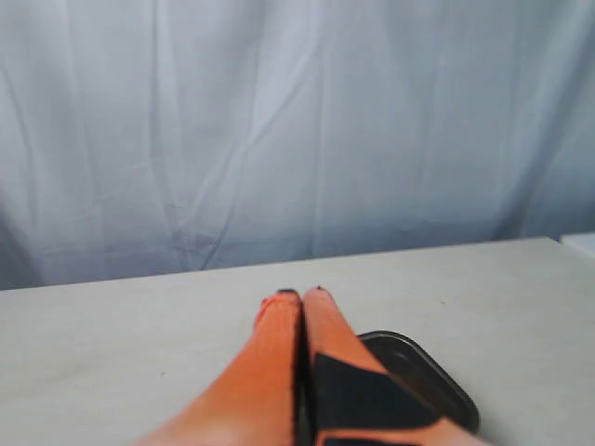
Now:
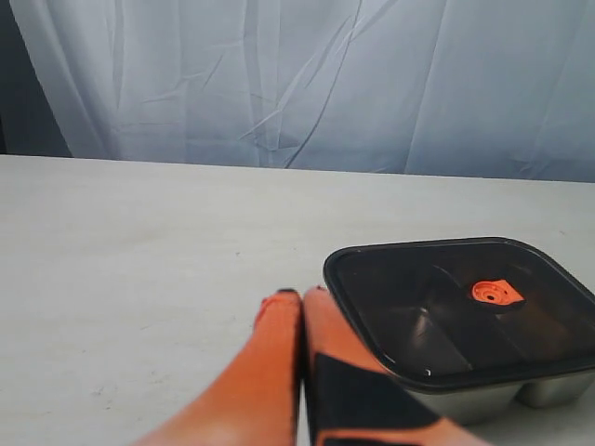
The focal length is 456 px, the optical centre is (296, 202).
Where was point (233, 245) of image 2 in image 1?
[156, 365]
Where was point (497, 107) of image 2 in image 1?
[381, 190]
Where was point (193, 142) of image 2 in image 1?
[113, 254]
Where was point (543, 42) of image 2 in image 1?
[407, 137]
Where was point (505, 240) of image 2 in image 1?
[381, 333]
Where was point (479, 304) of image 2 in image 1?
hidden
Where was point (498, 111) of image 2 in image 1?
[382, 193]
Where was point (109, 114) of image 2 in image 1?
[26, 240]
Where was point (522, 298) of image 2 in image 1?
hidden
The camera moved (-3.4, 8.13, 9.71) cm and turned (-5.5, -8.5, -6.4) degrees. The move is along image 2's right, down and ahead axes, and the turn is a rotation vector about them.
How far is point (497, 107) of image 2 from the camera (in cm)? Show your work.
In image 1: (381, 190)
Lens distortion: small
Without the rotation = (381, 190) rotated by (5.5, 8.5, 6.4) degrees = (458, 159)
Shift in y = 159 − 107 = 52 px
Pixels from centre = 159 − 202 = -43 px
Depth = (focal length × move down − pixels from centre × move ahead) ÷ shift = (456 × 8.13 − (-43) × 9.71) ÷ 52 = (3707.28 − (-417.53)) ÷ 52 = 4124.81 ÷ 52 = 79.3 cm
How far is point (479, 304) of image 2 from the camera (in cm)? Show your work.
In image 1: hidden, so can't triangulate
Estimated depth ≈ 38.0 cm
